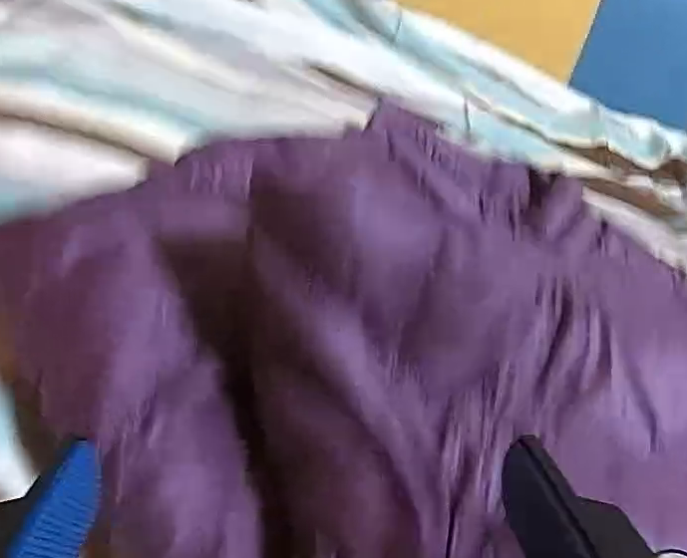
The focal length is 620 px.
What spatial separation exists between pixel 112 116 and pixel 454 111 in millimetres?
382

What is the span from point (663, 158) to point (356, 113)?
2.891 ft

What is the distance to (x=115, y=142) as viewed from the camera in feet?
0.981

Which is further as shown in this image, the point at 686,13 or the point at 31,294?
the point at 686,13

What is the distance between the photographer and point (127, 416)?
0.466 ft

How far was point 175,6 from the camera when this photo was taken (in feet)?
1.719

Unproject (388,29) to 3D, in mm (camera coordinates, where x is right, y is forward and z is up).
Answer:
(73, 902, 386)

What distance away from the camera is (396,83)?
1.964 ft

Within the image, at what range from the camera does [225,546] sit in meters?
0.130

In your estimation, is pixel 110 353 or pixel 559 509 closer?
pixel 559 509

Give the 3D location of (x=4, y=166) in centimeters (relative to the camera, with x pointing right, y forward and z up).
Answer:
(-15.7, 25.3, 5.3)

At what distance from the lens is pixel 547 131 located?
1.027m

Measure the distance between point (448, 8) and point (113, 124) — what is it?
826 millimetres

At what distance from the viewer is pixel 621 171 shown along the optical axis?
1.018 metres

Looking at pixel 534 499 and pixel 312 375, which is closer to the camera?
pixel 534 499

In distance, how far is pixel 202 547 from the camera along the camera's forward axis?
12.8 cm

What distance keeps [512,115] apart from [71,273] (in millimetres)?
938

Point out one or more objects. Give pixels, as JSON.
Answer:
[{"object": "purple jacket", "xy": [453, 376]}]
